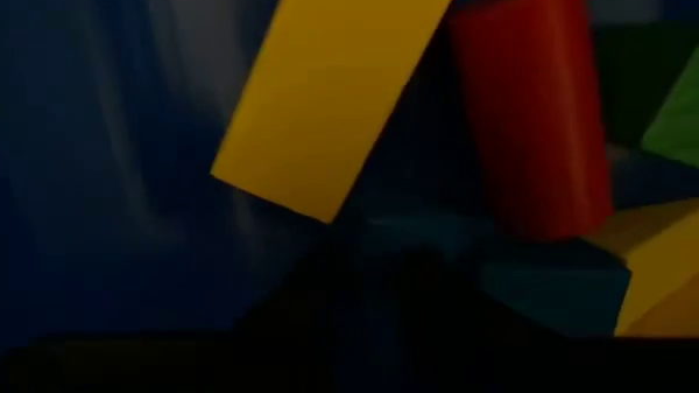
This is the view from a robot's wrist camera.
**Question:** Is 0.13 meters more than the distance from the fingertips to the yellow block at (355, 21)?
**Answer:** Yes.

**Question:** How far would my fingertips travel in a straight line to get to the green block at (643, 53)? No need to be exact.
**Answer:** 3 inches.

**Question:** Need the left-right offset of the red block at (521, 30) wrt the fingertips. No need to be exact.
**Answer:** Right 1 inch.

